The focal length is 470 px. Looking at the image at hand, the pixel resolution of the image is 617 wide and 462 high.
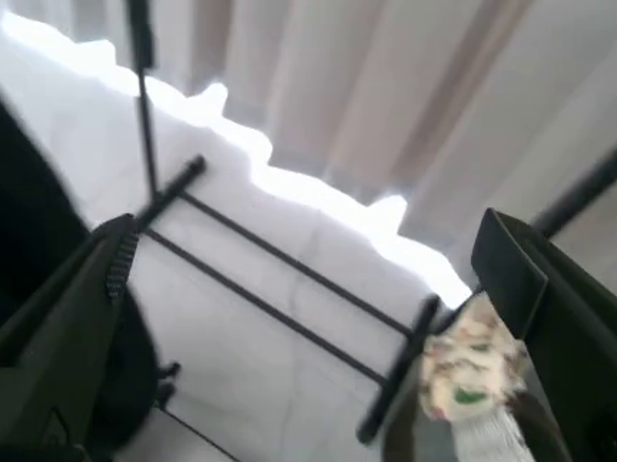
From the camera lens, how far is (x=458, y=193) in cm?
105.9

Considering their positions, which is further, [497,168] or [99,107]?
[99,107]

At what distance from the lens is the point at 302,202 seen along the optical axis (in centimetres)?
126.5

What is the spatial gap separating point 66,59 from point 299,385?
1.162 metres

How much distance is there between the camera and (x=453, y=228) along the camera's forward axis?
3.700 ft

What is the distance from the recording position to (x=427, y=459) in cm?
77.8

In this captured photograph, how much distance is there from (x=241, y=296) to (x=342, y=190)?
39.1 cm

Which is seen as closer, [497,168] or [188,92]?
[497,168]

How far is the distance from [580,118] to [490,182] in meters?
0.215

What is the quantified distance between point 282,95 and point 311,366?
0.656 m

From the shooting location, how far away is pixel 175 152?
1.256m

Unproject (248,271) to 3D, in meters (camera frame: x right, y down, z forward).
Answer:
(-0.155, 0.100, 1.148)

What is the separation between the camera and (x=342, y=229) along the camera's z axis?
124.7 centimetres

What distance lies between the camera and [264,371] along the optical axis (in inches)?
40.62

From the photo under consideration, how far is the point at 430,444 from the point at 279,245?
59.8 centimetres

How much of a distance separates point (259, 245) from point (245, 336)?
0.246 m

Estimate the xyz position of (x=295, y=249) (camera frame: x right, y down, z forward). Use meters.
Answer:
(-0.038, 0.048, 1.199)

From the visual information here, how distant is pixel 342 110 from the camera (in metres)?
1.078

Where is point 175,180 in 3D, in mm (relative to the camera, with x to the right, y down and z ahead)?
(-348, -130, 1171)

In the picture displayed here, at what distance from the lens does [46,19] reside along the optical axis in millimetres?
1378
